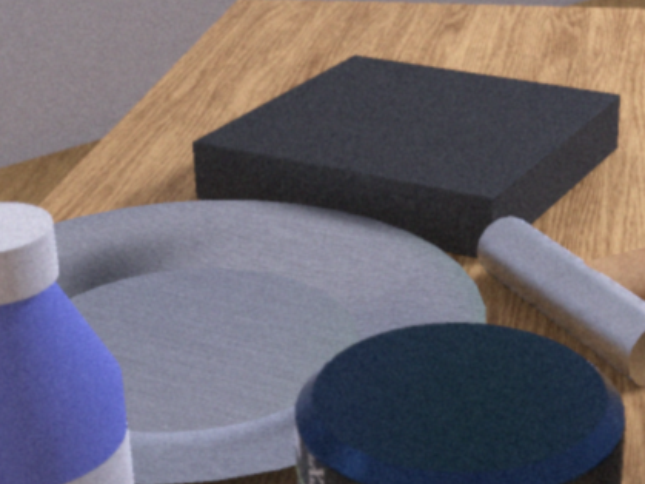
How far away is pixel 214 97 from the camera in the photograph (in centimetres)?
85.9

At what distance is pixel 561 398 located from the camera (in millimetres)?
320

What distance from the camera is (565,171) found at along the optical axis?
701mm

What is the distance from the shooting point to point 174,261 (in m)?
0.640

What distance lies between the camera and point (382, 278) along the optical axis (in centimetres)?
60.7

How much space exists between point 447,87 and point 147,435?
0.324 metres

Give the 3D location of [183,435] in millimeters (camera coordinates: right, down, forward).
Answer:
(-48, 67, 508)

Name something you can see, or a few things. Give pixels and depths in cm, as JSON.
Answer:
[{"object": "bottle", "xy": [22, 483], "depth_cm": 34.0}, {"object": "box", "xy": [413, 148], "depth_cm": 68.7}]

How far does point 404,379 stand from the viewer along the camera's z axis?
1.082 ft

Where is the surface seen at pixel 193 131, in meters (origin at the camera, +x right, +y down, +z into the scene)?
(-0.071, -0.061, 0.808)

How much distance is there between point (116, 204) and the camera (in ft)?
2.351

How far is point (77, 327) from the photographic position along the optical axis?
13.81 inches
